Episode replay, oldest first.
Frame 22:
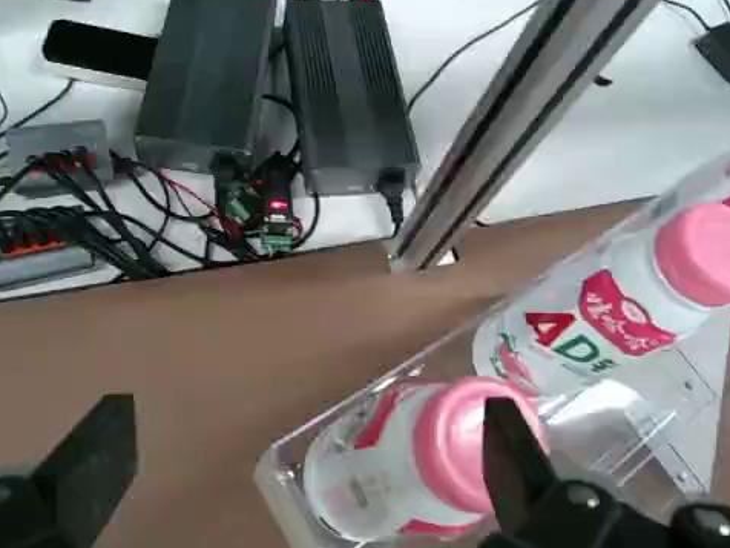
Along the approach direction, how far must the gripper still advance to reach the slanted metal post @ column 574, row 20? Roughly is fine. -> Approx. 18 centimeters
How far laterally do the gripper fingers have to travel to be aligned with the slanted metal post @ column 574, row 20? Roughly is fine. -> Right: 13 centimeters
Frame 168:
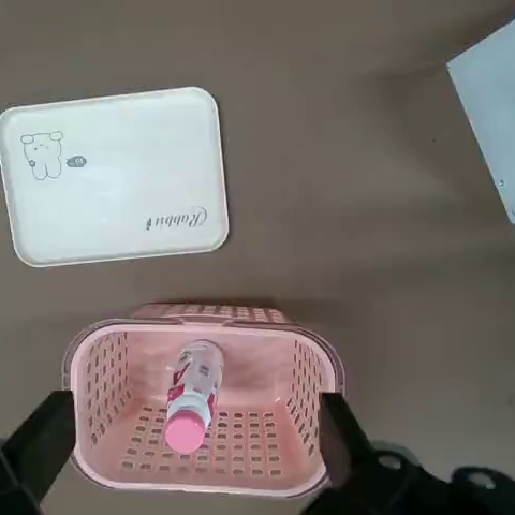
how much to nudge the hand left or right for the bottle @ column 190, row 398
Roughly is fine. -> Left: 3 centimeters
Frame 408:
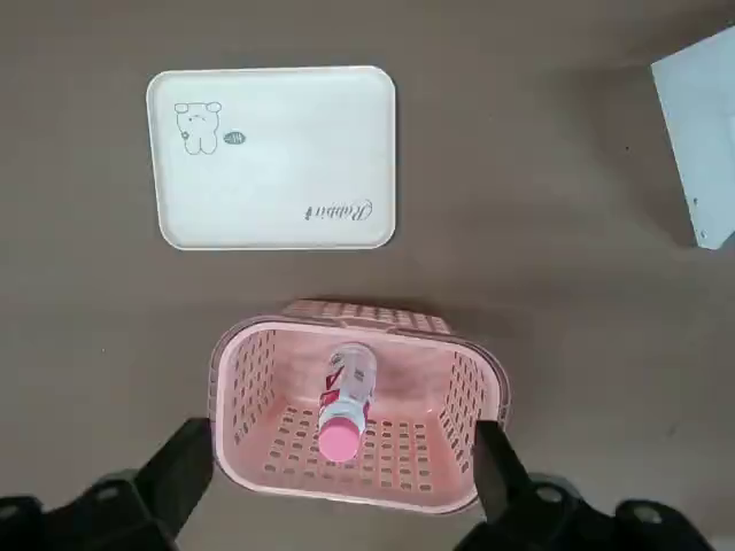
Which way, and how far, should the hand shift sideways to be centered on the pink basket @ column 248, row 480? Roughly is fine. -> Left: 13 centimeters
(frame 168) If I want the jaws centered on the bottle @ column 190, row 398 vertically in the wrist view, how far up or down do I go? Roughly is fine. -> Down: 13 centimeters
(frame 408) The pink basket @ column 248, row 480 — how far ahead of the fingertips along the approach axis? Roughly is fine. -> Approx. 30 centimeters
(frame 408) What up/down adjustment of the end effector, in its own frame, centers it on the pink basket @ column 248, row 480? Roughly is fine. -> Down: 20 centimeters
